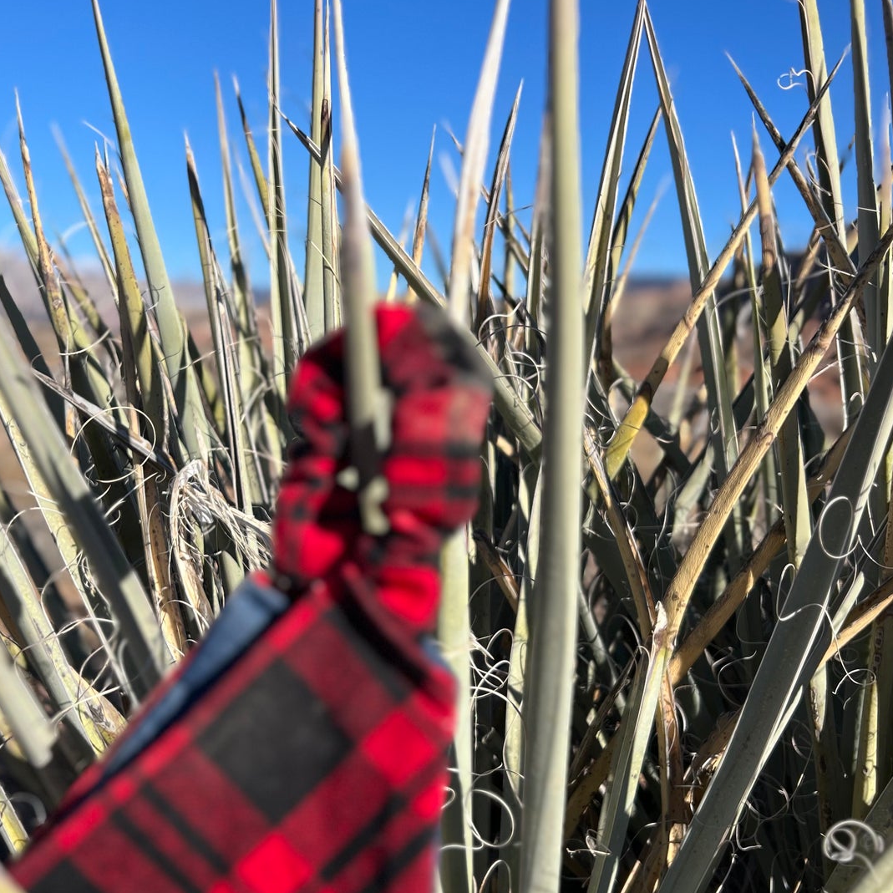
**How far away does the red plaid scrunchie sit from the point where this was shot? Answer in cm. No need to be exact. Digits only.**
40

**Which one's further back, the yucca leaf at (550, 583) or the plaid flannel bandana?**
yucca leaf

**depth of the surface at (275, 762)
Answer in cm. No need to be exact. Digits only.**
41

